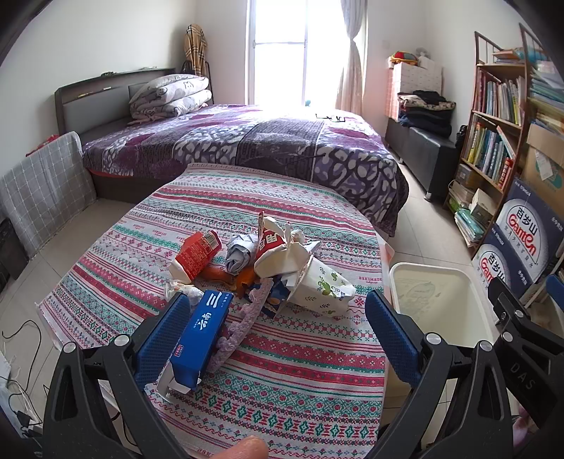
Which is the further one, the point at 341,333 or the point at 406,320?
the point at 341,333

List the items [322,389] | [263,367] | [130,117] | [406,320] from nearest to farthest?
[406,320]
[322,389]
[263,367]
[130,117]

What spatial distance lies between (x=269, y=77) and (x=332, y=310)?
287.5 centimetres

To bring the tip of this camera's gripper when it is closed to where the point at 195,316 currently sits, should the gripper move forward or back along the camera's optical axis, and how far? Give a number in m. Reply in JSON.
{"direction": "forward", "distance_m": 0.089}

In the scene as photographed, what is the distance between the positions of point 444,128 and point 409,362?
2.08 metres

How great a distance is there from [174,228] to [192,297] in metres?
0.22

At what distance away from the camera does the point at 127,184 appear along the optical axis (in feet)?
3.04

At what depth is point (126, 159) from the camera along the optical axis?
0.82 meters

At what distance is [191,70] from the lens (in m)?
1.89

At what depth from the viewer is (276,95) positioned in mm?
2386

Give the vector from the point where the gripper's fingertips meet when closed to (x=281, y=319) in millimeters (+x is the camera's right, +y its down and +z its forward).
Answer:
(5, 84, 155)

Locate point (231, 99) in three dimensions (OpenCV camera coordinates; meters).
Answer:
(-0.615, -1.774, 2.434)

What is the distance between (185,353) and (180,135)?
0.89m

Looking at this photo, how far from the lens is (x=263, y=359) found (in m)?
0.24

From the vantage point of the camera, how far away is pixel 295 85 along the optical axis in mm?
2241

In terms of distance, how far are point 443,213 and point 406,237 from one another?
50.6 cm

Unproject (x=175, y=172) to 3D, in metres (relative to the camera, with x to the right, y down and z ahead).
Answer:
(-0.412, -0.245, 0.781)

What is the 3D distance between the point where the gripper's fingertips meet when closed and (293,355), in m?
0.16

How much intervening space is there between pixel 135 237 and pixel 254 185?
336mm

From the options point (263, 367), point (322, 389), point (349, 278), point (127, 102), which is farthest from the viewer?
point (127, 102)

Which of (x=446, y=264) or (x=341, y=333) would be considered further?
(x=446, y=264)

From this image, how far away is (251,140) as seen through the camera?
27.34 inches

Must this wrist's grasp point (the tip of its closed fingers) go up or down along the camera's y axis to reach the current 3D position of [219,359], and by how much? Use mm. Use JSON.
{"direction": "down", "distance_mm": 114}

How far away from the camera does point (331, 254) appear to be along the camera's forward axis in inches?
15.05

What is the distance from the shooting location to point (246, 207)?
1.620ft

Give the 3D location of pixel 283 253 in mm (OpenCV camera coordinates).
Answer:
(8, 26, 293)

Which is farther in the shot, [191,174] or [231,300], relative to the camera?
[191,174]
